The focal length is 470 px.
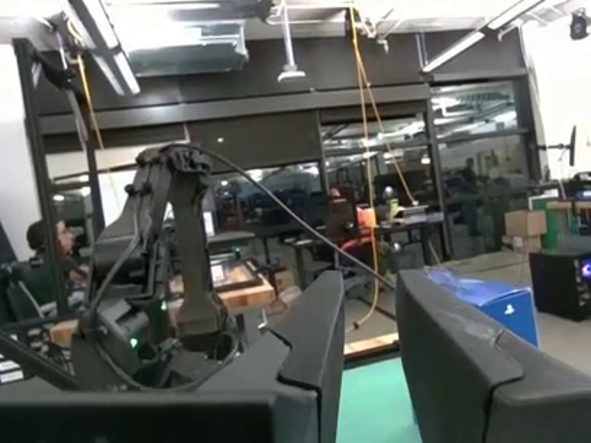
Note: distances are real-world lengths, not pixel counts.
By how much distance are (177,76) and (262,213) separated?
1671mm

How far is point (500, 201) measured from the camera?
522.8cm

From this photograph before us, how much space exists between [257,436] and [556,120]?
571.8 cm

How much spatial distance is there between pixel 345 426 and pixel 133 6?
12.838ft

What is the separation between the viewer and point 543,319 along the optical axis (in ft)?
11.04

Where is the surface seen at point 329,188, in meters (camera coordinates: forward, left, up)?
(4.963, -0.368, 0.344)

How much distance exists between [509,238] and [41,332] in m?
4.80

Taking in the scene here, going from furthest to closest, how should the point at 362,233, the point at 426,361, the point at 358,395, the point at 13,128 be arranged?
the point at 362,233, the point at 13,128, the point at 358,395, the point at 426,361

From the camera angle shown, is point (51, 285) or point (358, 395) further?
point (51, 285)

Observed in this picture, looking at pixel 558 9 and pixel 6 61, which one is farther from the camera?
pixel 558 9

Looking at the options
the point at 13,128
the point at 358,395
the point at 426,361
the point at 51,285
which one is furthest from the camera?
the point at 13,128

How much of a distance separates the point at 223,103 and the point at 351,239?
1916 millimetres

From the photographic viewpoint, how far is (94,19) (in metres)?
3.15

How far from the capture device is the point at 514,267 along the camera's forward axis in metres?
4.47

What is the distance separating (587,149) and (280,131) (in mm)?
2911

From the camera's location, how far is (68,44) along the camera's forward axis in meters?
3.88

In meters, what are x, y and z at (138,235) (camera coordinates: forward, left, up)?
(0.541, 0.173, -0.015)

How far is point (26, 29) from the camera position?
148.68 inches

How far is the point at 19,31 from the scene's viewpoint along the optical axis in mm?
3771

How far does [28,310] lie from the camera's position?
2358 mm

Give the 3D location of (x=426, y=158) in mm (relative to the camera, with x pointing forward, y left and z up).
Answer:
(5148, -1462, 701)

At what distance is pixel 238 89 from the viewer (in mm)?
4946

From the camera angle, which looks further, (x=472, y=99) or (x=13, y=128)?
(x=472, y=99)
